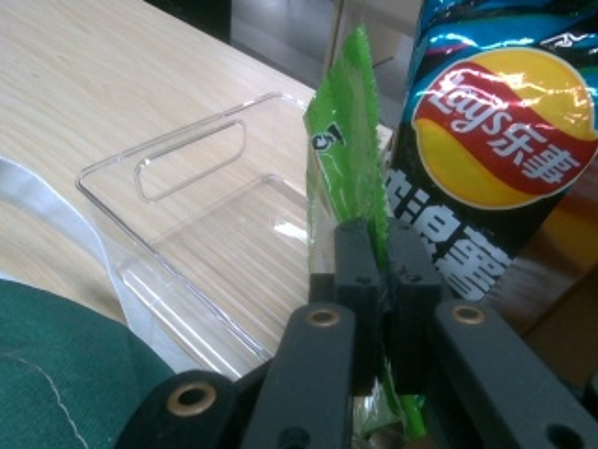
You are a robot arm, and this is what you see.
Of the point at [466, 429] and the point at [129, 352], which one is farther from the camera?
The point at [129, 352] is the farther one.

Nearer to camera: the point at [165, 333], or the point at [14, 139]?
The point at [165, 333], I think.

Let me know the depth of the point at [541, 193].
That's 131 millimetres.

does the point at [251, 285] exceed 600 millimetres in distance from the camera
no

